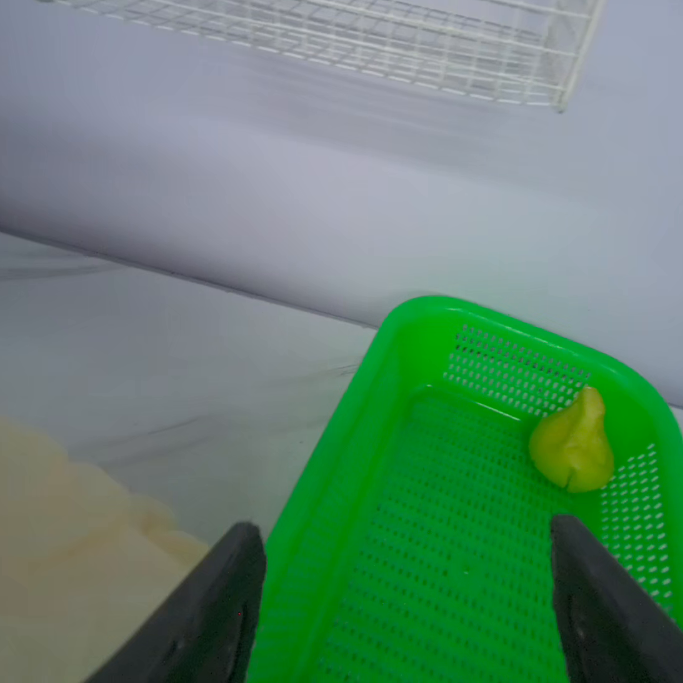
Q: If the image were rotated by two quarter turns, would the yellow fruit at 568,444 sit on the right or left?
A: left
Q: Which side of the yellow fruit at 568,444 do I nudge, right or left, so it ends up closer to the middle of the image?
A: right
